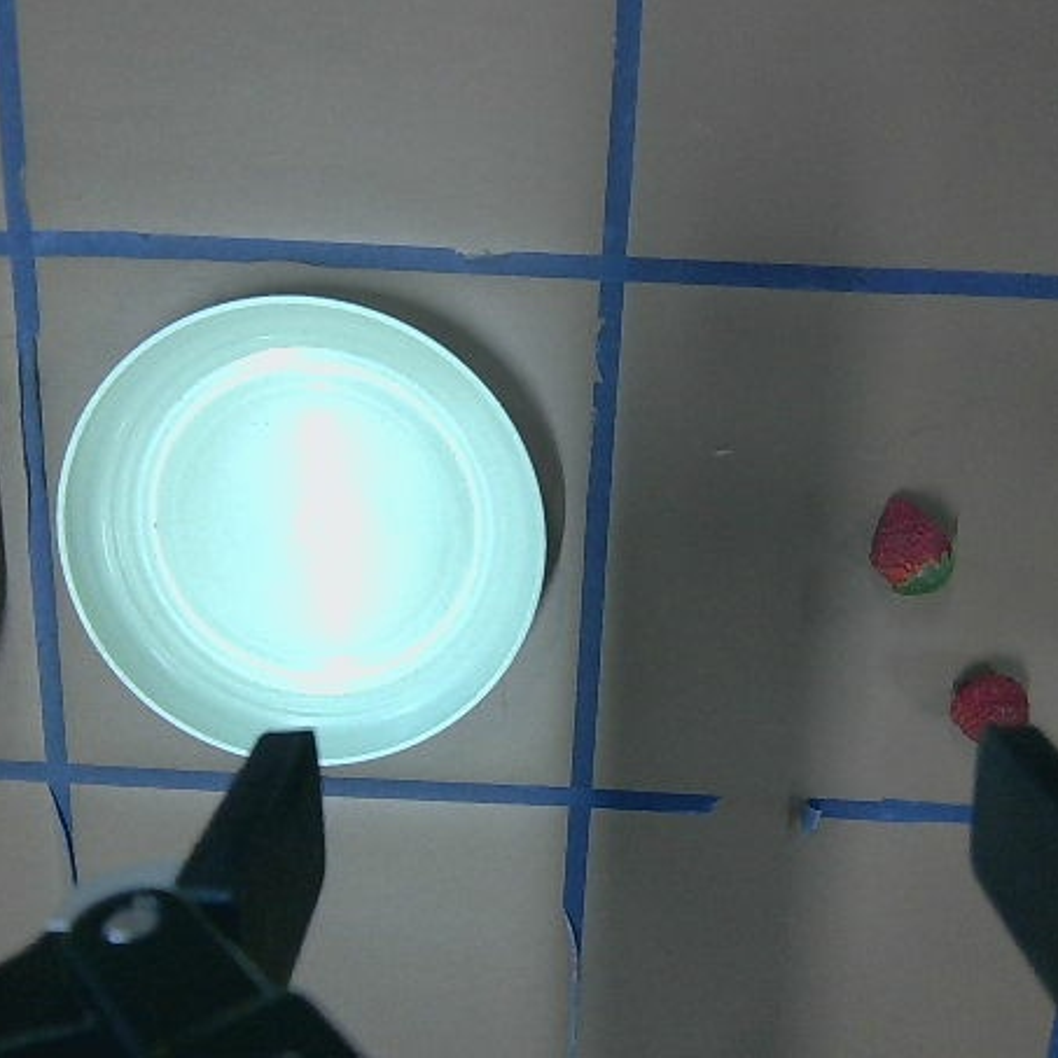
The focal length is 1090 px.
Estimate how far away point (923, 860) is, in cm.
50.4
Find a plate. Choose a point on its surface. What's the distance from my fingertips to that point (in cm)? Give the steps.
Where the fingertips would meet: at (646, 758), depth ≈ 15.9 cm
Plate: at (302, 503), depth ≈ 45.7 cm
Ahead = object depth − fingertip depth = 45.7 − 15.9 = 29.8 cm
Right of the fingertips ≈ -12.3 cm
Down from the fingertips ≈ -3.4 cm
Straight-line distance = √(ahead² + right² + down²) = √(29.8² + (-12.3)² + (-3.4)²) = 32.4 cm
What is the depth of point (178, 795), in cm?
49.8
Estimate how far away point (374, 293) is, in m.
0.440
